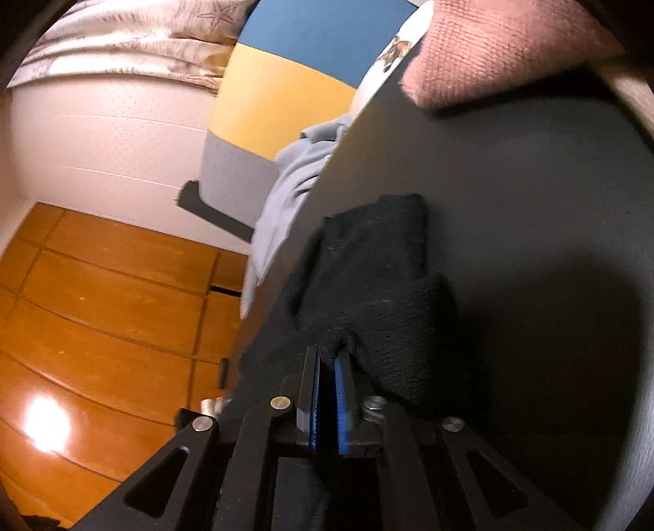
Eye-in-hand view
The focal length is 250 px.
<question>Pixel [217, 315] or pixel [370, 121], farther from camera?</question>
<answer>pixel [217, 315]</answer>
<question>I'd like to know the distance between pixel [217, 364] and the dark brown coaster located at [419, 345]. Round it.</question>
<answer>not found</answer>
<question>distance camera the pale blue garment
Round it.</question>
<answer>73cm</answer>
